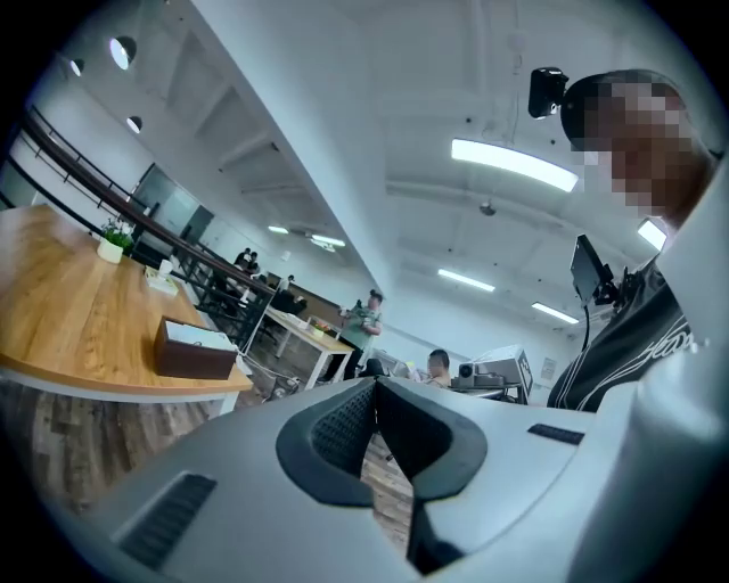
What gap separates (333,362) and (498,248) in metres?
3.93

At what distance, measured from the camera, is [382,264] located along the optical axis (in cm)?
418.2

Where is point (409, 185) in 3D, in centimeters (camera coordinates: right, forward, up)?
(70.0, 283.0, 197.8)

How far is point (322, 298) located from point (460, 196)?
4.83m

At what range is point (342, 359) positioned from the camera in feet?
8.29

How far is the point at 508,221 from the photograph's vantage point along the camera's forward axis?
2360 mm

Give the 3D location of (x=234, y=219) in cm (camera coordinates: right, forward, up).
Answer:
(-506.9, 510.0, 271.2)

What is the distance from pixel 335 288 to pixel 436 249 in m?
3.46

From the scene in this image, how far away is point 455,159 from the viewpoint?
6.969ft

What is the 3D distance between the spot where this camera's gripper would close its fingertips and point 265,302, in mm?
2051

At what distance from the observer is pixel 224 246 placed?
5059 millimetres

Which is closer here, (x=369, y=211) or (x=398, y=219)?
(x=369, y=211)

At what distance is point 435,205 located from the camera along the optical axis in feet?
9.99

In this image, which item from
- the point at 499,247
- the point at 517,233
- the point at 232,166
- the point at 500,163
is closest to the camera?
the point at 500,163

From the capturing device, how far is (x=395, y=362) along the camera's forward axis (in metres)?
4.58

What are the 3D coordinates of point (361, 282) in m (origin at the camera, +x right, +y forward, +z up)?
(-0.320, 5.690, 0.313)

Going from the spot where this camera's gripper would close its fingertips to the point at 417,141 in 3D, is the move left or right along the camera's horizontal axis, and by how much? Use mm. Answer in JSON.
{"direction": "right", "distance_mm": 705}

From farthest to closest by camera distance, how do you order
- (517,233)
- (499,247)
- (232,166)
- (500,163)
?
1. (232,166)
2. (499,247)
3. (517,233)
4. (500,163)

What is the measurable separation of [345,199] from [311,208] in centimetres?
310.4

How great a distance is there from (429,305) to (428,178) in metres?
3.54

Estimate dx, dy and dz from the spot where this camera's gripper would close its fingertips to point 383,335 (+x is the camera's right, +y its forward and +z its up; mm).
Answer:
(358, 5050, -1263)

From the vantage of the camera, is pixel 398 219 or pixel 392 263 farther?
pixel 392 263

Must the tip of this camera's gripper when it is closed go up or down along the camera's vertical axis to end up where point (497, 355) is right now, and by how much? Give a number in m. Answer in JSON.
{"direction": "down", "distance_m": 0.037}

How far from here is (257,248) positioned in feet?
19.84

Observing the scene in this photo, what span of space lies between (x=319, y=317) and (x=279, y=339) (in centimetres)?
197.2

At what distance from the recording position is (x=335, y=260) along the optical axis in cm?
614.0

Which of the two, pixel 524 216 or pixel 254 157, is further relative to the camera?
pixel 254 157
